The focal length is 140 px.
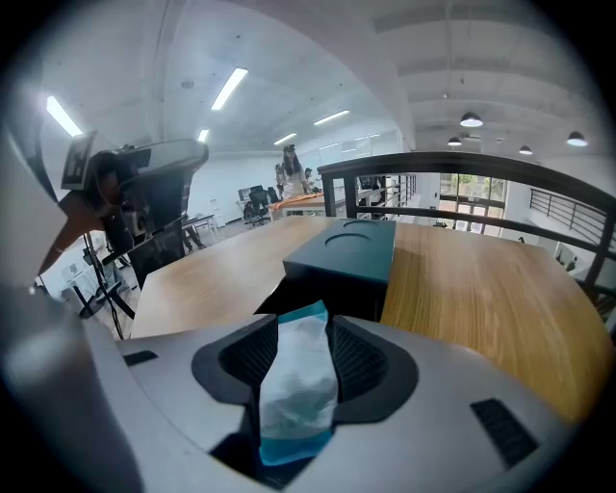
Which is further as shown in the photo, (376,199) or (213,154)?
(213,154)

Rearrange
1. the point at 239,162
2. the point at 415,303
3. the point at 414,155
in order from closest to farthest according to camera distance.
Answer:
the point at 415,303
the point at 414,155
the point at 239,162

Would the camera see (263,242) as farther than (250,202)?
No

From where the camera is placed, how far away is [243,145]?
5016mm

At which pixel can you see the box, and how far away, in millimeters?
[346, 254], 216 millimeters

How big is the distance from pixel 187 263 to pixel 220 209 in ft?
19.220

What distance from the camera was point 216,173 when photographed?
4.776 m

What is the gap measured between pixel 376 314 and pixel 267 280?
22.4 centimetres

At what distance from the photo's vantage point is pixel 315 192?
211.9 centimetres

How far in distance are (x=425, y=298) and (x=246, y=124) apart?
6.204 m

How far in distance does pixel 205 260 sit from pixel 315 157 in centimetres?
617.5

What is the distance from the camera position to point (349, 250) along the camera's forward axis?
0.739 feet

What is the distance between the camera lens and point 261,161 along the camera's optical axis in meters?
5.897

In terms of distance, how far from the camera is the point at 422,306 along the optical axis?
17.8 cm

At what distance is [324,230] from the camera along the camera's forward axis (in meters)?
0.322

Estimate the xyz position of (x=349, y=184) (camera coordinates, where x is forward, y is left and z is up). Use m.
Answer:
(0.695, -0.215, 0.311)

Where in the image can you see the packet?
(299, 389)

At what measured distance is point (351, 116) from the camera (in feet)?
12.976

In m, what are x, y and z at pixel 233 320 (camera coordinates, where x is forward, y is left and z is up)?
(0.208, 0.122, -0.123)
